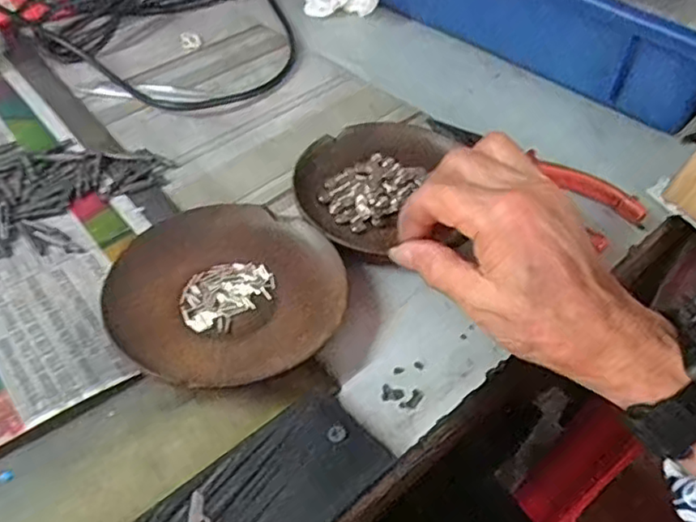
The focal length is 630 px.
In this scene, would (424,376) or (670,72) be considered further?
(670,72)

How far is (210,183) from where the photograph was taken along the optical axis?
388 millimetres

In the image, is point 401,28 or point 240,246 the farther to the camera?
point 401,28

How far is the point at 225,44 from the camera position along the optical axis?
0.502 m

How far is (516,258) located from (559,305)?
0.026m

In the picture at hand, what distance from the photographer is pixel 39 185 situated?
1.219ft

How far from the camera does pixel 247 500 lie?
9.47 inches

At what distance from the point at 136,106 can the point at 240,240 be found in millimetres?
164

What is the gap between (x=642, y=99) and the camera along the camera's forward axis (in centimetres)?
42.9

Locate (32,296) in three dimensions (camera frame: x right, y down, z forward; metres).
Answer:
(-0.161, 0.018, 0.320)

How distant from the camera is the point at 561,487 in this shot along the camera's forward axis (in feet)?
2.377

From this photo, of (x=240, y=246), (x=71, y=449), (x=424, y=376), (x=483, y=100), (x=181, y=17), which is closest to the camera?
(x=71, y=449)

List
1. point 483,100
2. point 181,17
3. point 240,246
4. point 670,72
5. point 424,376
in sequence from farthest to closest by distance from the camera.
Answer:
point 181,17, point 483,100, point 670,72, point 240,246, point 424,376

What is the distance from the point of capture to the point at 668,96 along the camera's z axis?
41.5 centimetres

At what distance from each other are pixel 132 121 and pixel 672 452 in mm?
368

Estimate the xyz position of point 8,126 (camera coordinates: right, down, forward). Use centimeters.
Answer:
(-22.6, -8.9, 41.7)

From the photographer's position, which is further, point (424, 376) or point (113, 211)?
point (113, 211)

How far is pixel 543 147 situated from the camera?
44.0 centimetres

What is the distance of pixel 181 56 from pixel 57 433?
0.322 meters

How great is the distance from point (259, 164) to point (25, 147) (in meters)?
0.150

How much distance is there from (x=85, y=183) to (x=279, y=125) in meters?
0.134

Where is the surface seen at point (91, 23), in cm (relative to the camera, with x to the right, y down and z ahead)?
(-20.9, -19.4, 51.1)

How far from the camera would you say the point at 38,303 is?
31.7 cm
